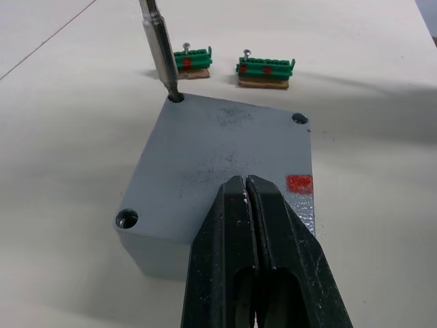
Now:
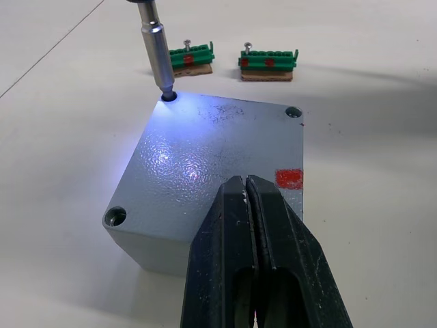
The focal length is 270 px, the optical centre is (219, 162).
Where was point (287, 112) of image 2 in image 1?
[294, 118]
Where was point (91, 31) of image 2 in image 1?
[85, 28]
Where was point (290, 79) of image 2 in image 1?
[286, 87]
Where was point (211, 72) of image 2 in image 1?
[208, 76]
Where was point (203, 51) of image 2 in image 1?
[201, 55]
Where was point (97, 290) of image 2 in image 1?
[96, 296]
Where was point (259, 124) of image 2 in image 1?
[267, 129]
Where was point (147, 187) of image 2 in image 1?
[159, 189]
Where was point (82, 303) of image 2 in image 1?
[79, 310]
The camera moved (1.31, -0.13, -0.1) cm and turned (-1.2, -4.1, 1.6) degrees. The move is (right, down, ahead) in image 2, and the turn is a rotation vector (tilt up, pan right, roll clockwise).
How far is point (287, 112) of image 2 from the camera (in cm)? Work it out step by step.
Same point in image 1: (294, 118)
Lens distortion: small
Corrected for the turn = (294, 118) rotated by (1.2, 4.1, -1.6) degrees = (314, 109)
Shift in x = 314 - 287 = 27 px
Pixels from centre = 314 - 219 = 95 px
Depth = (focal length * move right - pixels from centre * move ahead) / shift = (270 * 1.31 - 95 * (-0.1)) / 27 = (353.7 - (-9.5)) / 27 = 363.2 / 27 = 13.5 cm
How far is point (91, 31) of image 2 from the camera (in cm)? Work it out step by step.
Same point in image 1: (85, 28)
Lens distortion: small
Corrected for the turn = (85, 28) rotated by (1.2, 4.1, -1.6) degrees = (103, 29)
Shift in x = 103 - 91 = 12 px
Pixels from centre = 103 - 219 = -116 px
Depth = (focal length * move right - pixels from centre * move ahead) / shift = (270 * 1.31 - (-116) * (-0.1)) / 12 = (353.7 - 11.6) / 12 = 342.1 / 12 = 28.5 cm
